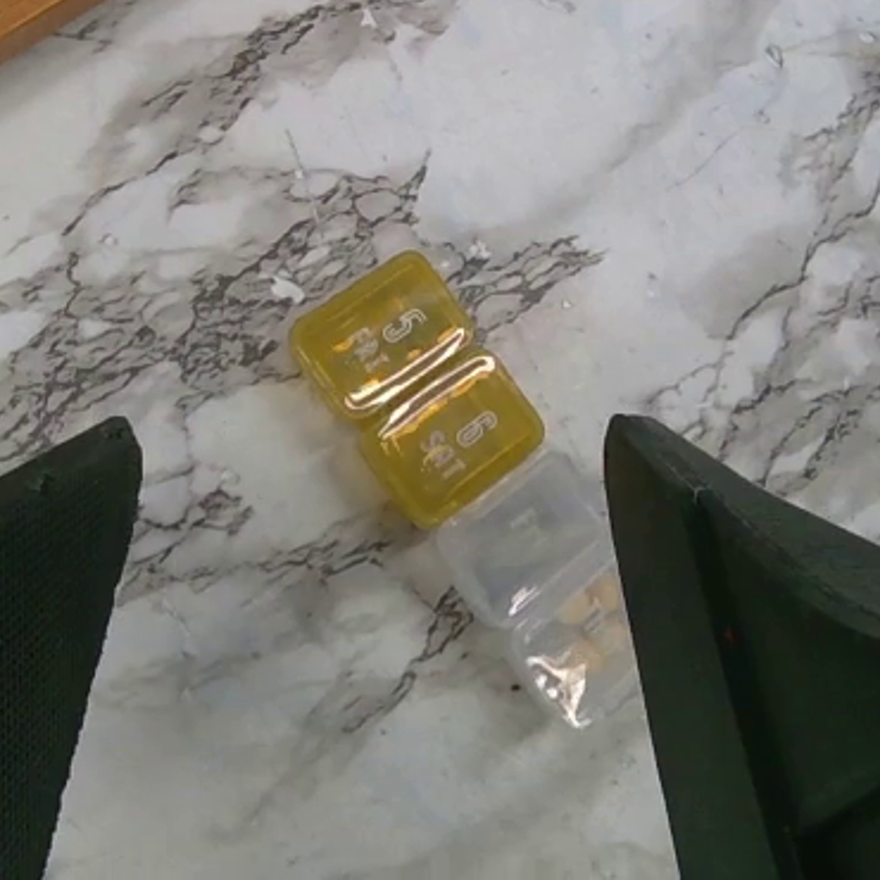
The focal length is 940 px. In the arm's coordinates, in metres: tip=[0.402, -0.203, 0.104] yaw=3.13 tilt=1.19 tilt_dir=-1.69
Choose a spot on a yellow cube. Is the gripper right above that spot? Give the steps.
Yellow cube: pixel (396, 322)
Spot straight below the gripper: (294, 499)
Offset right in the picture ≈ 0.019 m
Offset up in the picture ≈ 0.039 m
Picture right, in the arm's axes = (cos(yaw), sin(yaw)) = (cos(3.13), sin(3.13)) = (-1.000, 0.012)
Picture up, in the arm's axes = (-sin(yaw), cos(yaw)) = (-0.012, -1.000)
Move = offset right · picture right + offset up · picture up = 0.019 · (-1.000, 0.012) + 0.039 · (-0.012, -1.000) = (-0.019, -0.039) m
Goal = tip + move = (0.402, -0.203) + (-0.019, -0.039) = (0.383, -0.242) m
Length of the move = √((-0.019)² + (-0.039)²) = 0.043 m
Lined up (within 0.02 m)? 0.043 ≥ 0.02, so no
